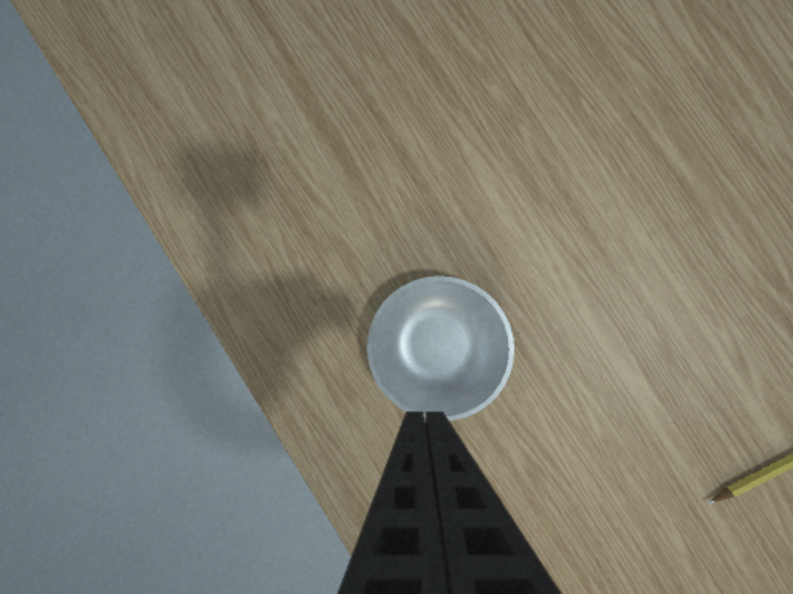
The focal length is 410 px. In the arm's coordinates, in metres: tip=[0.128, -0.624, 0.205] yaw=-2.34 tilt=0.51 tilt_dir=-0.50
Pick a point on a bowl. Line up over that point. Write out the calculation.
Bowl: at (440, 347)
Spot straight below the gripper: (438, 330)
Error right in the picture ≈ 0.001 m
Error up in the picture ≈ -0.011 m
Picture right, in the arm's axes = (cos(yaw), sin(yaw)) = (cos(-2.34), sin(-2.34)) = (-0.696, -0.718)
Picture up, in the arm's axes = (-sin(yaw), cos(yaw)) = (0.718, -0.696)
Move = error right × picture right + error up × picture up = 0.001 × (-0.696, -0.718) + (-0.011) × (0.718, -0.696) = (-0.009, 0.007) m
Target = tip + move = (0.128, -0.624) + (-0.009, 0.007) = (0.119, -0.617) m
Length of the move = √((-0.009)² + 0.007²) = 0.011 m
Already lined up (within 0.02 m)? 0.011 < 0.02, so yes
